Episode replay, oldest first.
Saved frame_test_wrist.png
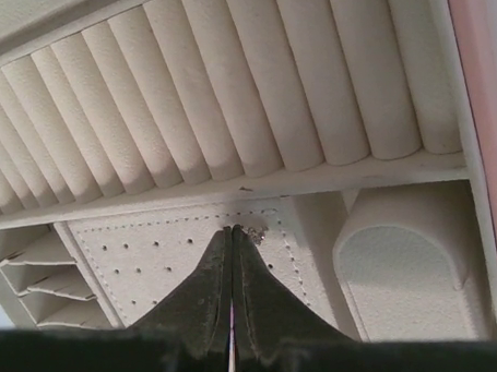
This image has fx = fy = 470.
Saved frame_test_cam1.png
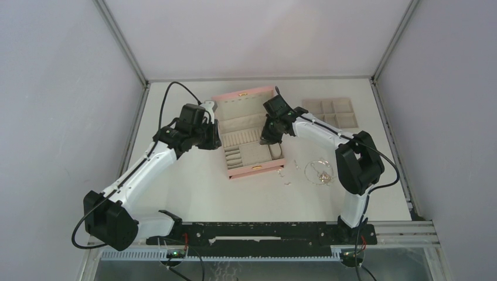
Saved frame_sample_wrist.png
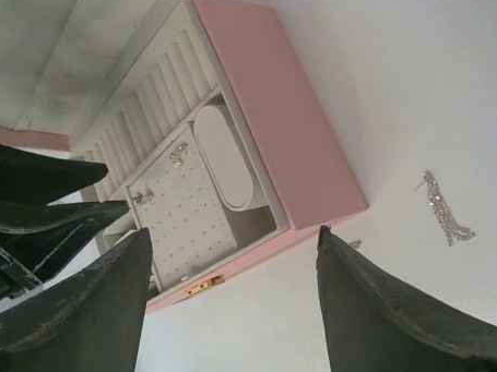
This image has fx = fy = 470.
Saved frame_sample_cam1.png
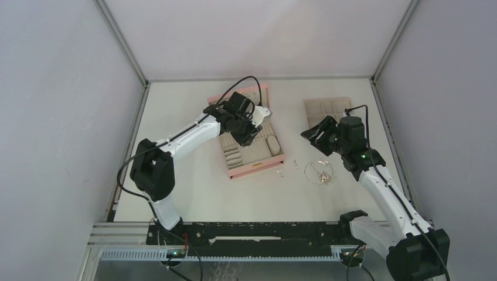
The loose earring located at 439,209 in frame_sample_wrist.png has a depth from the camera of 11.3 in.
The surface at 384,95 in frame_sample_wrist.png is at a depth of 12.0 in.
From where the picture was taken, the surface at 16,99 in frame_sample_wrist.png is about 15.4 in away.
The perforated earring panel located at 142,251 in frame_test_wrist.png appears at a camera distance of 7.1 in.
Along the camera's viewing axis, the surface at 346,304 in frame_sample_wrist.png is 4.3 in out.
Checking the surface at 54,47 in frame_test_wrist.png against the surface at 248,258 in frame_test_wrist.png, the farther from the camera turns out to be the surface at 54,47 in frame_test_wrist.png.
